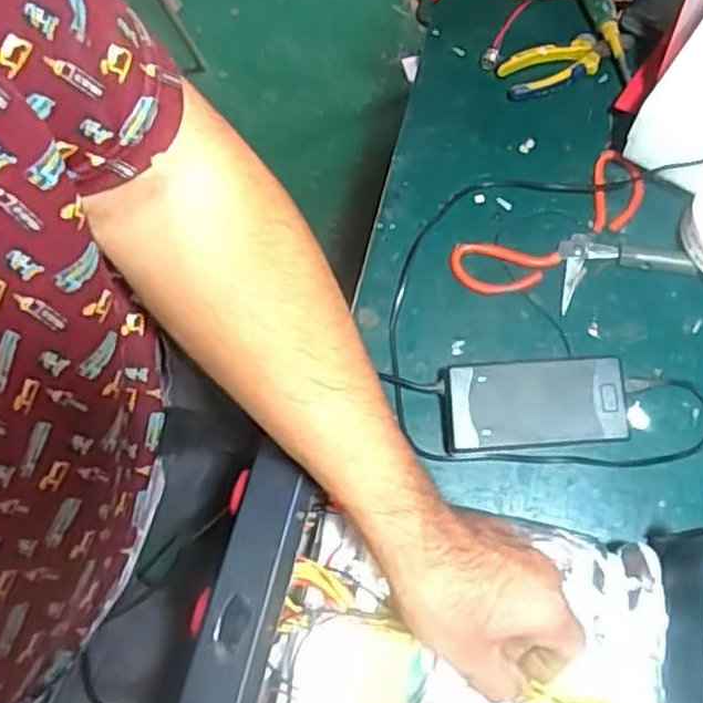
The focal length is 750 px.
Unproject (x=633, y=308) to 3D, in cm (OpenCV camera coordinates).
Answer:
(26.5, -4.1, 67.6)

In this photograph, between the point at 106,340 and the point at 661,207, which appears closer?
the point at 106,340

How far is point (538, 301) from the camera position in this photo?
685 millimetres

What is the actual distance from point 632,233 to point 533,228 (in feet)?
0.316

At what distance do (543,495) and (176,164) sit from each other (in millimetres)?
444

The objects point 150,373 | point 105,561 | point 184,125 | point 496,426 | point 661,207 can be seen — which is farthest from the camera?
point 661,207

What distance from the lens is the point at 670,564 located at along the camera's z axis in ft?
1.909

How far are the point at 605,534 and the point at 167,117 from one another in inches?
19.14

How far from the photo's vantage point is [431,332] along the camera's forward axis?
0.690 metres

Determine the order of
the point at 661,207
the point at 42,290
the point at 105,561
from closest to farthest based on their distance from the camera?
the point at 42,290, the point at 105,561, the point at 661,207

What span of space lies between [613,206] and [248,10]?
4.130 ft

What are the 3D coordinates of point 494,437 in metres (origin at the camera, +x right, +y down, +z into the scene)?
(0.118, 0.068, 0.615)

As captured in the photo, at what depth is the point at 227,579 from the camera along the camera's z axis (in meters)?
0.494

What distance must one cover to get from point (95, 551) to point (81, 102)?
209 millimetres

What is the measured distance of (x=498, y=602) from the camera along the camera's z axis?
424 mm

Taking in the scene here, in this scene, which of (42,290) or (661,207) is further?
(661,207)

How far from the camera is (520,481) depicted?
64.6 centimetres

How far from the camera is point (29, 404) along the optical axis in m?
0.298

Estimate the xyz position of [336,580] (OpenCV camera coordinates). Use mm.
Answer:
(-6, 146, 520)

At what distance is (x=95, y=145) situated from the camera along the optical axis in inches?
11.45

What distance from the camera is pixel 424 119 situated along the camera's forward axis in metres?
0.761

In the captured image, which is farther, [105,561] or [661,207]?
[661,207]

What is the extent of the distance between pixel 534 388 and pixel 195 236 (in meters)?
0.369
